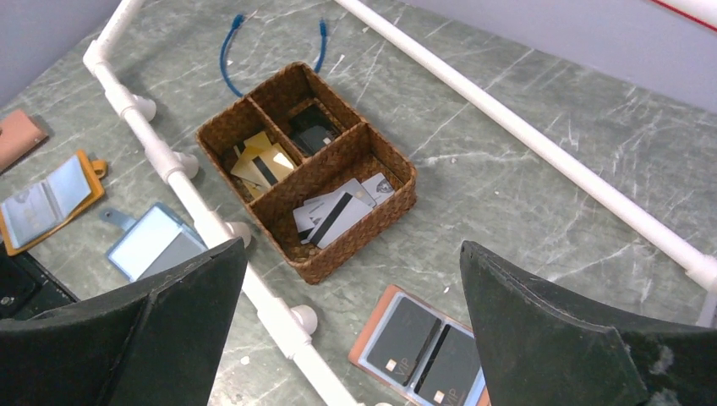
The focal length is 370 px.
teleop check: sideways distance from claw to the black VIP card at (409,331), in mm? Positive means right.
+58
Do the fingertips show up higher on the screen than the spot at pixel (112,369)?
yes
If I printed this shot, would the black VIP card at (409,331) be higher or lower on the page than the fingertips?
lower
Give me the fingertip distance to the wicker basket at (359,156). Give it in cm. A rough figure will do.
40
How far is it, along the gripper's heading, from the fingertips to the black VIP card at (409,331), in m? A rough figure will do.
0.08
